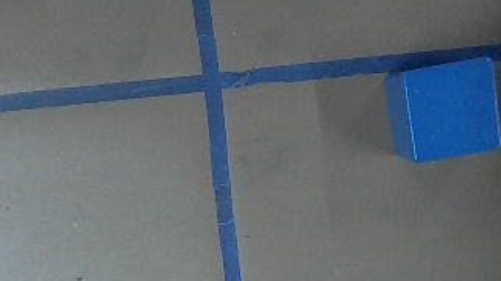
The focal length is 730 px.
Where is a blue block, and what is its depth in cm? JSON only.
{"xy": [442, 106], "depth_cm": 38.6}
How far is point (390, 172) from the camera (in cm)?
44.1
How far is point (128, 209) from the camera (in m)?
0.438
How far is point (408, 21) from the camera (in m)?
0.423
